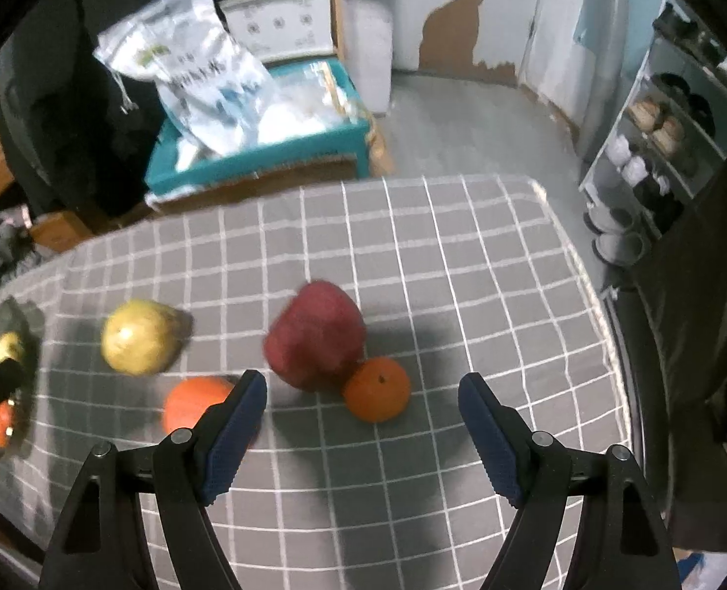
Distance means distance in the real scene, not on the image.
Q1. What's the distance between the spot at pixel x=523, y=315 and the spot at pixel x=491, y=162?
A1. About 33.6 in.

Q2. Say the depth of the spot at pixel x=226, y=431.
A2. About 2.9 in.

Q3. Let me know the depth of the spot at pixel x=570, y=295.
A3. About 8.7 in.

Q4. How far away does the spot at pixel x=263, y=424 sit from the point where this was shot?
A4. About 8.2 in.

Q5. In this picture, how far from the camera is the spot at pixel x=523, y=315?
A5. About 8.9 in.

